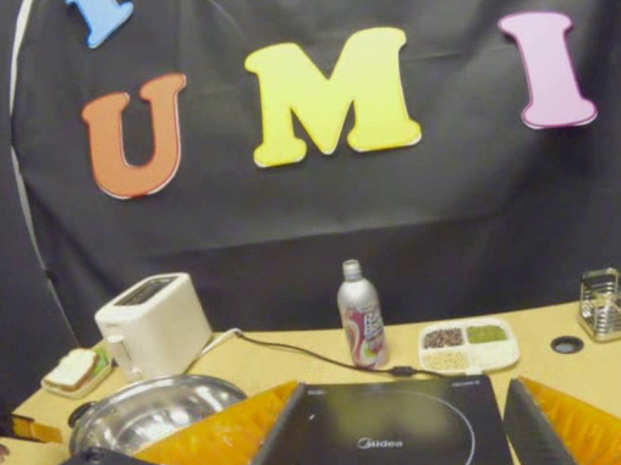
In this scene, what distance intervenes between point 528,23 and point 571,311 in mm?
694

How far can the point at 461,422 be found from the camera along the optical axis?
0.37m

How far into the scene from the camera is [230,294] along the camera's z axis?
937mm

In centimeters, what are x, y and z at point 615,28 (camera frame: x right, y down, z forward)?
(64.2, -54.0, 56.2)

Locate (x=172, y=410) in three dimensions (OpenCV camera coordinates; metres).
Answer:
(-0.214, 0.283, 0.490)

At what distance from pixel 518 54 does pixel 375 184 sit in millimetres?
454

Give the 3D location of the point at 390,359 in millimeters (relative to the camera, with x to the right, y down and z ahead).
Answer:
(126, 241, 613)

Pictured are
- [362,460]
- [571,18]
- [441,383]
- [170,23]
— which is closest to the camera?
[362,460]

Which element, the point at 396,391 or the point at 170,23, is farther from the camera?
the point at 170,23

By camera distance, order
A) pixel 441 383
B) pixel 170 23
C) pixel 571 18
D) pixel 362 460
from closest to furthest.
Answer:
pixel 362 460 → pixel 441 383 → pixel 571 18 → pixel 170 23

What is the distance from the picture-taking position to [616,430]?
7.7cm

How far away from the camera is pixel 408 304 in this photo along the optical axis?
846 mm

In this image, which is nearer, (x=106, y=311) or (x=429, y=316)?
(x=106, y=311)

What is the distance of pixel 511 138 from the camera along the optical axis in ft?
2.33

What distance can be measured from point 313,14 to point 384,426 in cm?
91.2

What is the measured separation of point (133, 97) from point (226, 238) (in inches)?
18.78

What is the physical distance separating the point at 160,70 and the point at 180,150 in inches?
9.60

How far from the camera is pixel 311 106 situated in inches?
32.53

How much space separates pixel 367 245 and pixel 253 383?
0.41 metres

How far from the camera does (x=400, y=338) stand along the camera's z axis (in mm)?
673

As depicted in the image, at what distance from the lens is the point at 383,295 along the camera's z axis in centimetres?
85.6

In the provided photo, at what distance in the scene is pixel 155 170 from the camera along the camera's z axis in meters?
0.89

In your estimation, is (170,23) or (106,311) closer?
(106,311)
